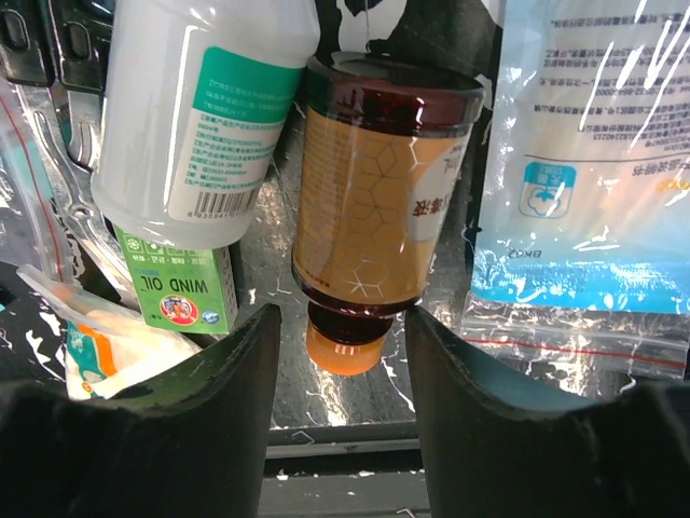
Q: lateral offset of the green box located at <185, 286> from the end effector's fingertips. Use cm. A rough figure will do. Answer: Looks like 6 cm left.
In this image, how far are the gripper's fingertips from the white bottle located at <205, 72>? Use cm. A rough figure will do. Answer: Estimated at 9 cm.
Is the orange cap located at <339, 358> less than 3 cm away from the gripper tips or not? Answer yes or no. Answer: Yes.
